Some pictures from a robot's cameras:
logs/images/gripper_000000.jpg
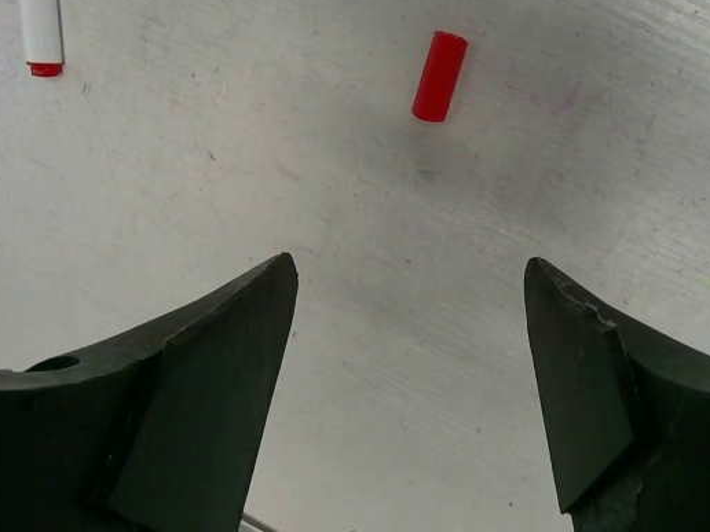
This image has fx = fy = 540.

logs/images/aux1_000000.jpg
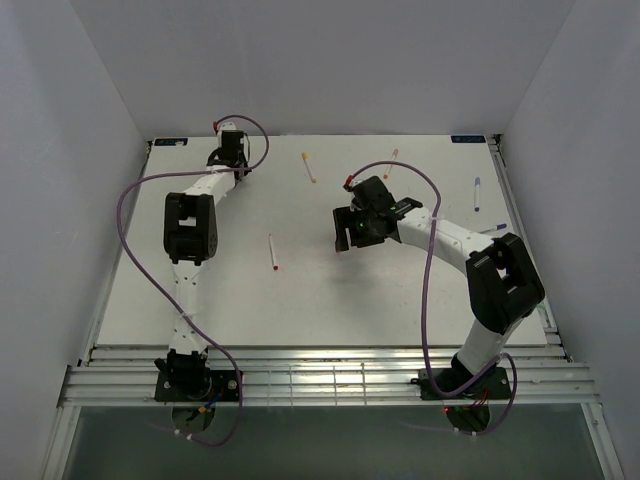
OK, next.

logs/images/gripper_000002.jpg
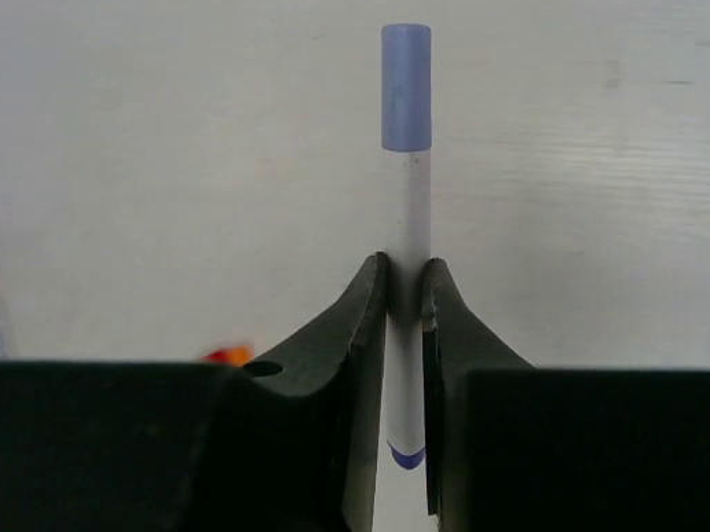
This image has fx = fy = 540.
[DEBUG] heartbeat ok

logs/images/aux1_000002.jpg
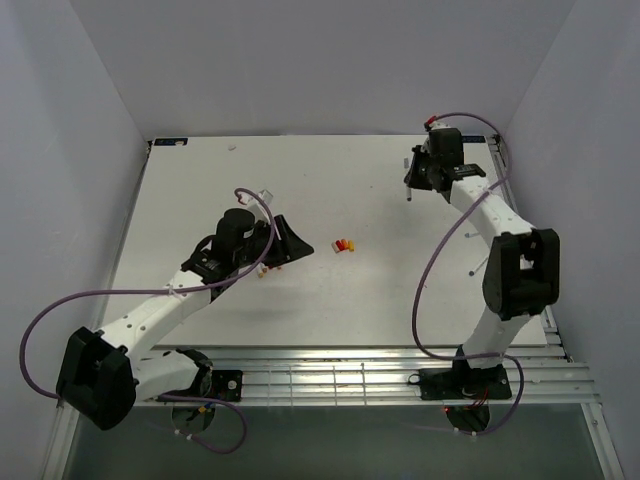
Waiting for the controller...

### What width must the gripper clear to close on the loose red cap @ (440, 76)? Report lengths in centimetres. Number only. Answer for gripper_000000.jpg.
1.2

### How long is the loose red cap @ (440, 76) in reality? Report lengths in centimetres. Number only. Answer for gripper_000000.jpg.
3.1

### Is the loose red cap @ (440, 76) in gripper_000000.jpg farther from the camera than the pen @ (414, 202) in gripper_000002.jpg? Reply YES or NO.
YES

